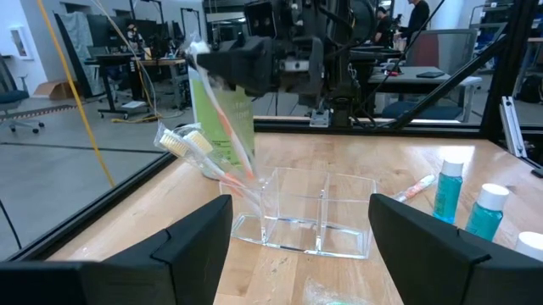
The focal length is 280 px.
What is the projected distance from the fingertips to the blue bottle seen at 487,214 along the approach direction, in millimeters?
143 mm
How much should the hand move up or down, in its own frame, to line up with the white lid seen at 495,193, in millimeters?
70 mm down
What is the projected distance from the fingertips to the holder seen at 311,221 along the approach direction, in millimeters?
244 mm
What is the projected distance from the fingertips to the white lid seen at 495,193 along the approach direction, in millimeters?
140 mm
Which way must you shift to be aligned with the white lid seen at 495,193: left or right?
right
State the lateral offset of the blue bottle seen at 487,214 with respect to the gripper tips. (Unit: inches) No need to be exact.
8 in to the right
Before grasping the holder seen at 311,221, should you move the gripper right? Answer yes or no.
yes
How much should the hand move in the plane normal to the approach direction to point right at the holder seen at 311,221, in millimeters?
44 mm to the right; 170 mm down
